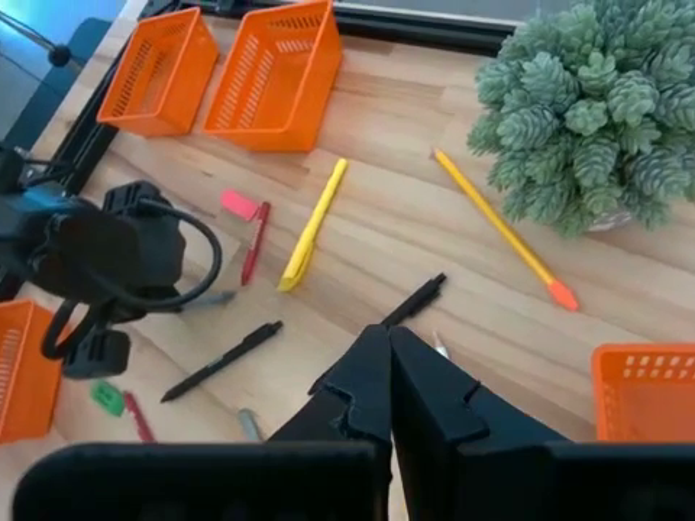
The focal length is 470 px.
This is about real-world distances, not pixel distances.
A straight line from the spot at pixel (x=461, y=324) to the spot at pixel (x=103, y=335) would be 0.276 m long.
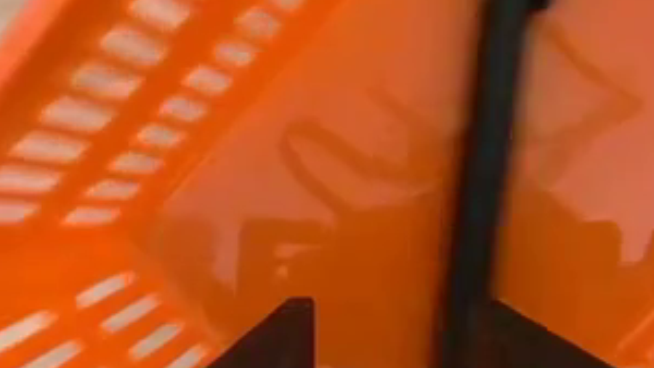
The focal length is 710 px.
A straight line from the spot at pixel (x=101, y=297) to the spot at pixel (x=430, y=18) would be 0.082 m long.
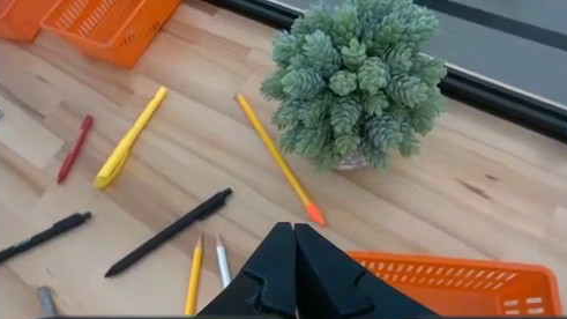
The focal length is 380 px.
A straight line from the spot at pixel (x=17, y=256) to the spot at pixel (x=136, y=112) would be 0.196 m long.
